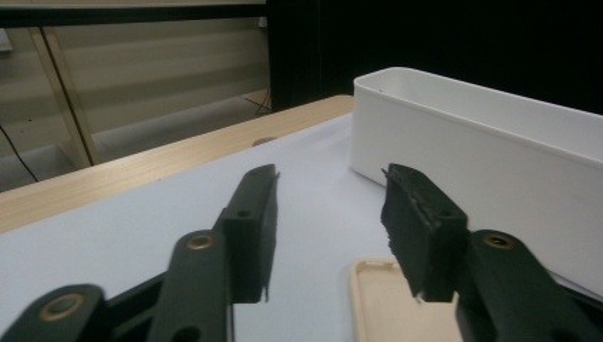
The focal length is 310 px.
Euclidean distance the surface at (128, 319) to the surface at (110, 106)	1421 mm
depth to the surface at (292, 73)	1305 mm
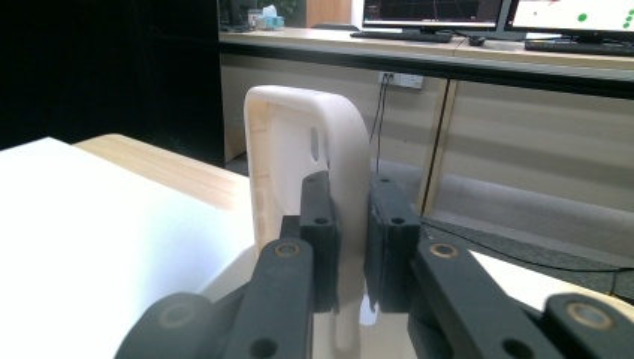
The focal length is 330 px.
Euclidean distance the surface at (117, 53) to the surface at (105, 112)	258 mm
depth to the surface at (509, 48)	1150 mm
